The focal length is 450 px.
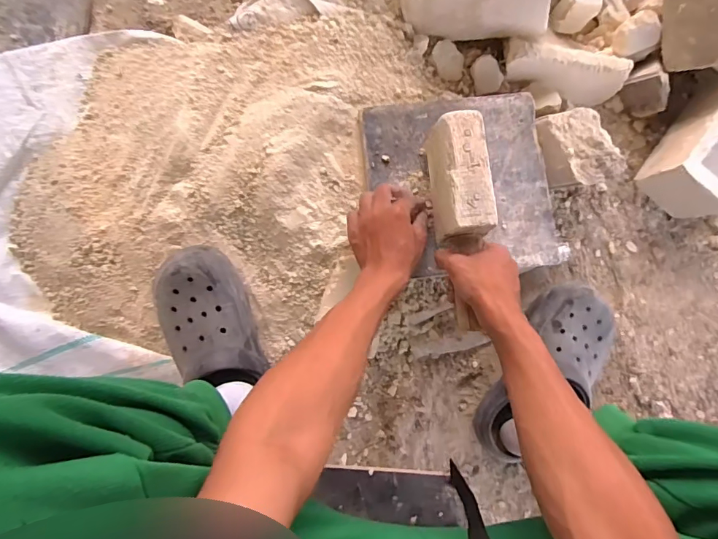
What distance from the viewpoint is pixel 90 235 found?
60.4cm

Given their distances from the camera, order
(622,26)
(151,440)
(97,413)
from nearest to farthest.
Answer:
(97,413) < (151,440) < (622,26)

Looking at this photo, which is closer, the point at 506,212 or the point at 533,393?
the point at 533,393

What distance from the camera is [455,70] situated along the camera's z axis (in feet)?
2.194

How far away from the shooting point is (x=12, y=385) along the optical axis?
0.255m

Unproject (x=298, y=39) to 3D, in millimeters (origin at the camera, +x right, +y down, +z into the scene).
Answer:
(-85, -322, 630)

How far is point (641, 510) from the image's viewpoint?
0.324 meters

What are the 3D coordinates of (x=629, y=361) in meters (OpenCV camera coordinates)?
(0.407, 0.139, 0.677)

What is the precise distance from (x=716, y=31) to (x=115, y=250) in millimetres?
850

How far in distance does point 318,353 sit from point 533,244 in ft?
1.223

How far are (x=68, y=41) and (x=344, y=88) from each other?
0.405 m

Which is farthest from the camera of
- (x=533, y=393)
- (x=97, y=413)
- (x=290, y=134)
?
(x=290, y=134)

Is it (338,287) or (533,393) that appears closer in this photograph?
(533,393)

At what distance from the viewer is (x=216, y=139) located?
0.590 m

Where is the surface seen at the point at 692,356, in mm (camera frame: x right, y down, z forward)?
(512, 133, 691)

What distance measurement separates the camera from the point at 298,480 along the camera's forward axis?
0.304 metres

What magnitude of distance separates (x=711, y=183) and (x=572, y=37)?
0.300 m

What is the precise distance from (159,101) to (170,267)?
243mm

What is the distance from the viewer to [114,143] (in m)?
0.619

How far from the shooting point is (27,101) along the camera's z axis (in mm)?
633

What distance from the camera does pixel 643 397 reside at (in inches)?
26.48

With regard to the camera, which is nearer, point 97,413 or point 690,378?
point 97,413

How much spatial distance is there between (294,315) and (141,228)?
0.759 feet
